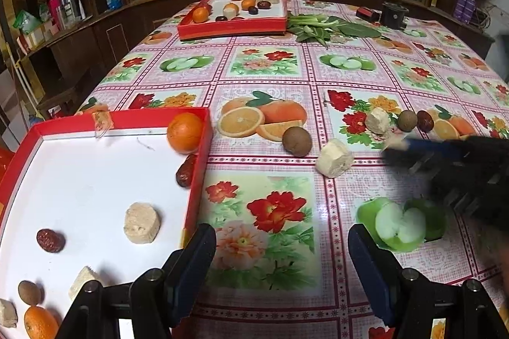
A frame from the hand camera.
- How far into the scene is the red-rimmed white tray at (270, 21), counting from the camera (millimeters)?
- 348 millimeters
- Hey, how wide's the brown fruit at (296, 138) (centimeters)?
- 2.4 centimeters
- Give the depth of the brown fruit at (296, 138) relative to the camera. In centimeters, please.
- 19.1 centimeters
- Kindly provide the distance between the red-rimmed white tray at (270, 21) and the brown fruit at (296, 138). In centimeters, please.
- 27.5 centimeters
